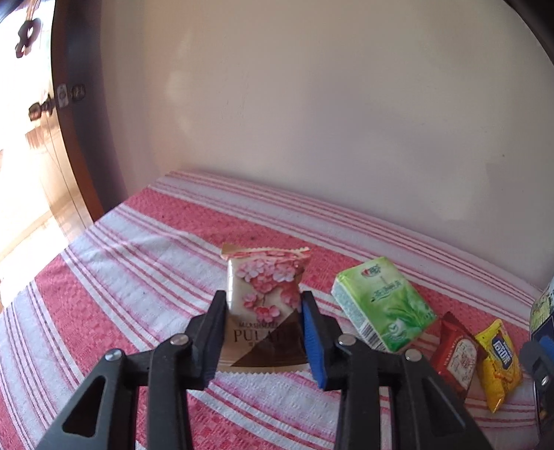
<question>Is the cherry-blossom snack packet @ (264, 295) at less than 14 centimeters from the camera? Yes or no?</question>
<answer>Yes</answer>
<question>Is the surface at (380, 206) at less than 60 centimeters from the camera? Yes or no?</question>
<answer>Yes</answer>
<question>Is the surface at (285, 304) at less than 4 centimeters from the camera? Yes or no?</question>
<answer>No</answer>
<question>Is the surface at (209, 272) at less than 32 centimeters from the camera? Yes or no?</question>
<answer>Yes</answer>
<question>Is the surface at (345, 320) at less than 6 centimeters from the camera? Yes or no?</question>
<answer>No</answer>
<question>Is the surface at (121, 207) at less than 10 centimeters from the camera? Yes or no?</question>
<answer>No</answer>
